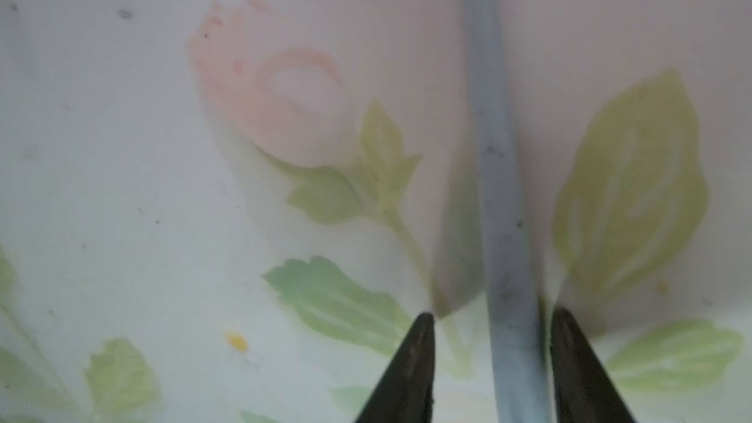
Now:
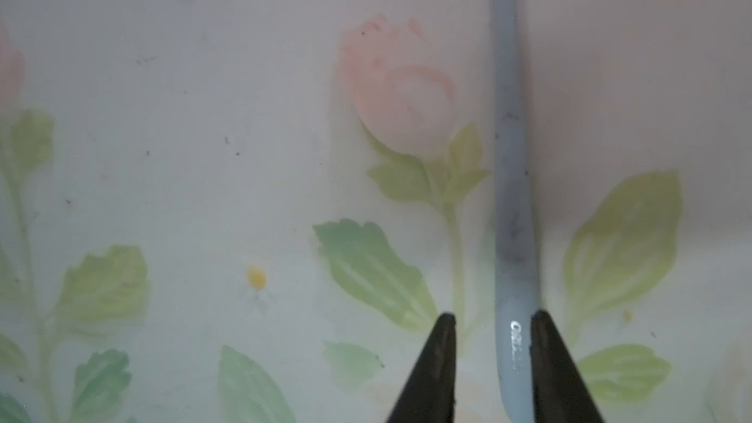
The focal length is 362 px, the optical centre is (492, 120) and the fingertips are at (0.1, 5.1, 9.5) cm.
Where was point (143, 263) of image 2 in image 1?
[137, 352]
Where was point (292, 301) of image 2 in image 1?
[279, 356]
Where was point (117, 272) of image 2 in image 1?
[121, 364]
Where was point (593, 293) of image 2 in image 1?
[607, 269]
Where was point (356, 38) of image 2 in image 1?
[203, 45]
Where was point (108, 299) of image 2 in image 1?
[128, 390]
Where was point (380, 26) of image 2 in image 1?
[220, 19]
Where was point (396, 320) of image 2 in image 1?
[386, 353]
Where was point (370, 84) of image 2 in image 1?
[242, 96]
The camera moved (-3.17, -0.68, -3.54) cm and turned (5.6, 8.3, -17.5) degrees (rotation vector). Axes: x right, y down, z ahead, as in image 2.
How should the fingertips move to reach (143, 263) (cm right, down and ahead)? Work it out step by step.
Same point in image 1: (137, 352)
Lens distortion: small
With the camera's turn undone = (137, 352) rotated by (-5.6, -8.3, 17.5) degrees = (-93, 296)
Disparity in x = -93 − 143 = -236 px
Pixels from centre = -93 − 492 = -585 px
Depth = (focal length × move right − pixels from centre × move ahead) ÷ disparity = (362 × (-3.17) − (-585) × (-3.54)) ÷ (-236) = (-1147.54 − 2070.9) ÷ (-236) = -3218.44 ÷ (-236) = 13.6 cm
Right of the camera ≈ -13.2 cm
Down from the camera ≈ 5.0 cm
Offset = (right, down, depth) − fingertips = (-13.2, 5.0, 13.6) − (0.1, 5.1, 9.5) = (-13.3, -0.1, 4.1) cm
If I closed now, would that point be between the fingertips? no
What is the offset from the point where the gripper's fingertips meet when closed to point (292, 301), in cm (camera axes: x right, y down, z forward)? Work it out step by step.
Same point in image 1: (279, 356)
Lens distortion: small
With the camera's turn undone = (279, 356) rotated by (-5.6, -8.3, 17.5) degrees = (100, 343)
Disparity in x = 100 − 292 = -192 px
Pixels from centre = 100 − 492 = -392 px
Depth = (focal length × move right − pixels from centre × move ahead) ÷ disparity = (362 × (-3.17) − (-392) × (-3.54)) ÷ (-192) = (-1147.54 − 1387.68) ÷ (-192) = -2535.22 ÷ (-192) = 13.2 cm
Right of the camera ≈ -7.3 cm
Down from the camera ≈ 6.1 cm
Offset = (right, down, depth) − fingertips = (-7.3, 6.1, 13.2) − (0.1, 5.1, 9.5) = (-7.4, 1.0, 3.7) cm
If I closed now, would that point be between the fingertips? no
